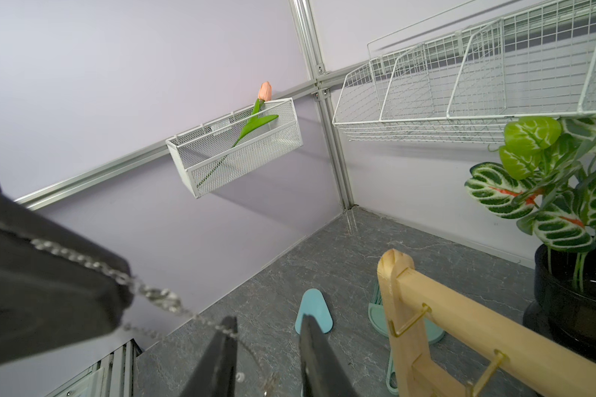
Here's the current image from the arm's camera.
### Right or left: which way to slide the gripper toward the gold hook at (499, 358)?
Pretty sure it's right.

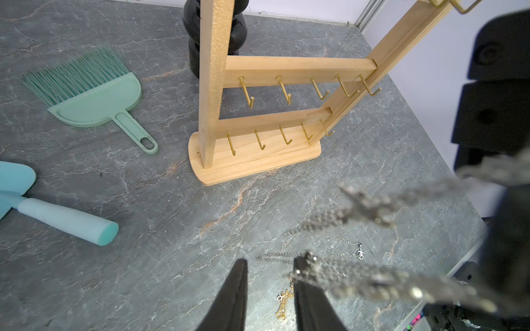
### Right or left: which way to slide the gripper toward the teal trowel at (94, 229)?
Pretty sure it's left.

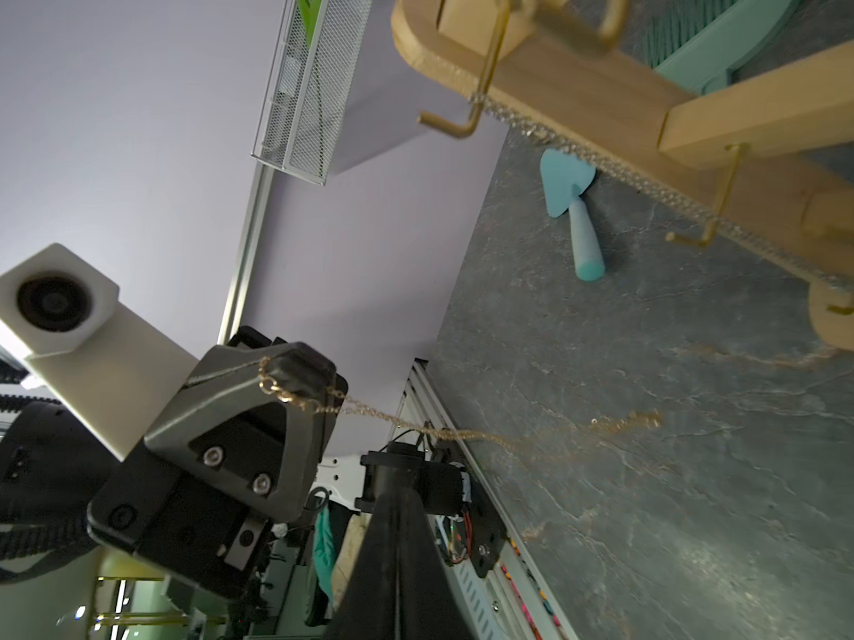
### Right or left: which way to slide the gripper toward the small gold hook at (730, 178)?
Pretty sure it's right.

